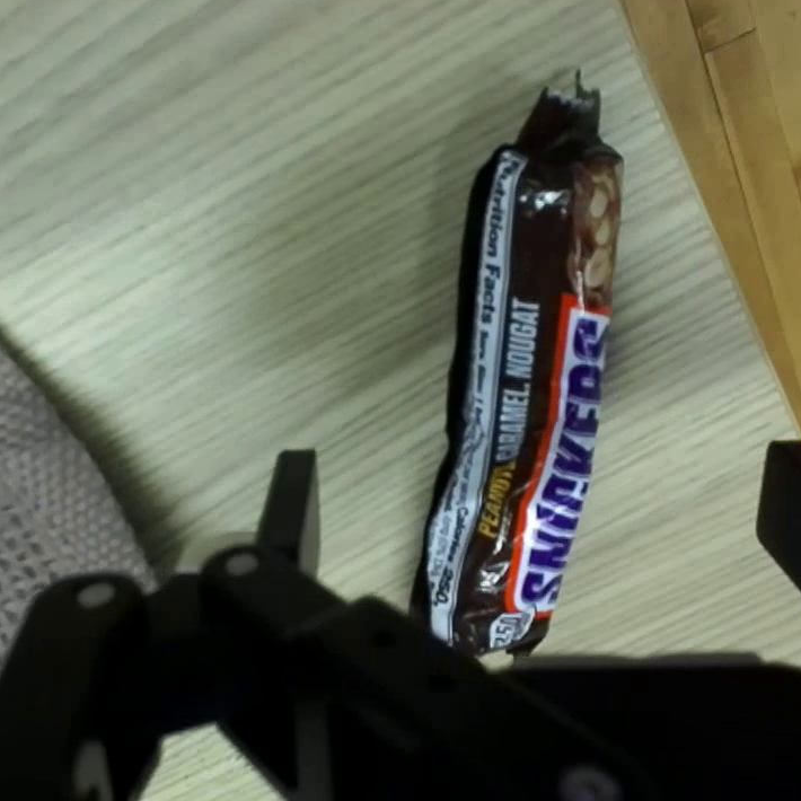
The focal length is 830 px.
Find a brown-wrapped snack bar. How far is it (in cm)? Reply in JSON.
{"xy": [540, 232], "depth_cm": 15.8}
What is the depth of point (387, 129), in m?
0.177
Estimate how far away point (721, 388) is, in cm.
20.1
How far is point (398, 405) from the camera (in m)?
0.200
